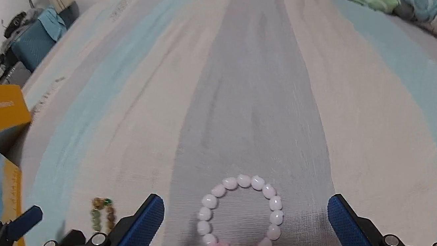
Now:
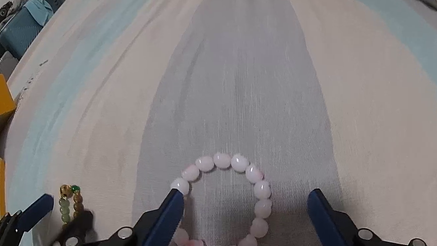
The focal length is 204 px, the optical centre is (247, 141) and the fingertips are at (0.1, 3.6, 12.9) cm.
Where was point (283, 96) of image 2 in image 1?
[292, 128]
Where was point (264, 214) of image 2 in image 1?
[277, 221]
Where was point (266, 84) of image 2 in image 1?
[278, 118]
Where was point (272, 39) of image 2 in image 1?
[281, 76]
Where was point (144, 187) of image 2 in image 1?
[177, 202]
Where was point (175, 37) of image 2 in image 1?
[195, 70]
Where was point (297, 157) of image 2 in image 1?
[302, 178]
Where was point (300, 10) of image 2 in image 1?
[305, 46]
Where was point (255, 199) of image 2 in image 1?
[270, 210]
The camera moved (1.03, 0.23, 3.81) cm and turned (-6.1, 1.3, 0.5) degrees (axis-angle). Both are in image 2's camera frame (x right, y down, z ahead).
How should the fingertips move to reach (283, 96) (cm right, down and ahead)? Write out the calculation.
Match in image 1: (292, 128)
Lens distortion: too large to triangulate
Estimated depth ≈ 16.0 cm
Right of the camera = (x - centre x) × depth / focal length = (283 - 247) × 16.0 / 204 = 2.8 cm
Down from the camera = (y - centre y) × depth / focal length = (96 - 141) × 16.0 / 204 = -3.5 cm
Offset = (right, down, depth) - fingertips = (2.8, -3.5, 16.0) - (0.1, 3.6, 12.9) = (2.7, -7.1, 3.1) cm
Between the fingers? no
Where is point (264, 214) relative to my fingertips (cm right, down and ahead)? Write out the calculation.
Match in image 1: (277, 221)
Lens distortion: too large to triangulate
Estimated depth ≈ 11.6 cm
Right of the camera ≈ 1.0 cm
Down from the camera ≈ 4.3 cm
Offset = (right, down, depth) - fingertips = (1.0, 4.3, 11.6) - (0.1, 3.6, 12.9) = (0.9, 0.7, -1.3) cm
Between the fingers? yes
